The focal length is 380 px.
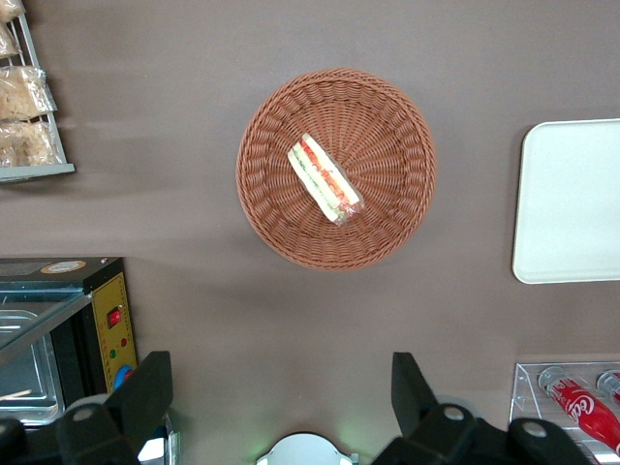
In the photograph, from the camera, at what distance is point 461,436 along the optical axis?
0.310ft

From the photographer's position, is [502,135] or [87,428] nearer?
[87,428]

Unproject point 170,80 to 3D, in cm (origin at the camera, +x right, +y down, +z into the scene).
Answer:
(-22.0, -24.2, 57.6)

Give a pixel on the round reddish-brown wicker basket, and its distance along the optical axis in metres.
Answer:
(271, 203), 0.605 metres

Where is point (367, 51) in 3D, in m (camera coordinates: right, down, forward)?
(0.083, -0.280, 0.563)

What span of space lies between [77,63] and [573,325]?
0.933 meters

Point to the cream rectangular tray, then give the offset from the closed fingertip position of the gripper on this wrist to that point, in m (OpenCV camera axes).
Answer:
[572, 203], offset (0.438, -0.108, 0.450)

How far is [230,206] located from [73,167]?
0.255 meters

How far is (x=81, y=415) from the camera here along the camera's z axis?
0.339 ft

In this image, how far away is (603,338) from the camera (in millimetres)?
672

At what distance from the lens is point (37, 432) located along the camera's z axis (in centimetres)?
10.6

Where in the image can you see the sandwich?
(325,179)

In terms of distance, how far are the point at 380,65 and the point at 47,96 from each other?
50.1 centimetres

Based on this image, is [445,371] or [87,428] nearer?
[87,428]

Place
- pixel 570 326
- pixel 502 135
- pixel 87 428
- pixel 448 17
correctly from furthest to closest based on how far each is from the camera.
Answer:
pixel 570 326, pixel 502 135, pixel 448 17, pixel 87 428

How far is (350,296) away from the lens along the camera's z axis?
65.8cm

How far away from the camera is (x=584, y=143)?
23.22 inches

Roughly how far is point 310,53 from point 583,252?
557 mm

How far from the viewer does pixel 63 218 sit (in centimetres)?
63.0

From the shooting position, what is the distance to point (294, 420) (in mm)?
721

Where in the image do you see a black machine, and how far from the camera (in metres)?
(87, 320), 0.538 metres
